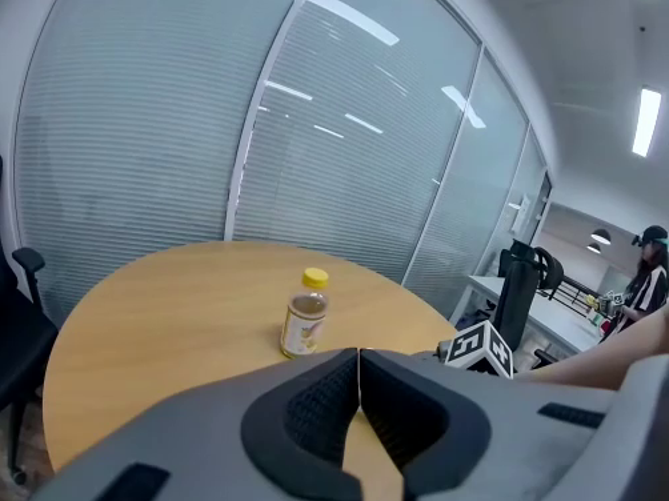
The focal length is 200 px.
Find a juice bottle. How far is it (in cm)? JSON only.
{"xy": [308, 305], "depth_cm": 31.3}
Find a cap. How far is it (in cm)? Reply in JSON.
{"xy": [316, 279], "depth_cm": 30.7}
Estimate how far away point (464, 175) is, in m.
1.286
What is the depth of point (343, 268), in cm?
82.9
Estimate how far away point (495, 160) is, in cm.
140.7
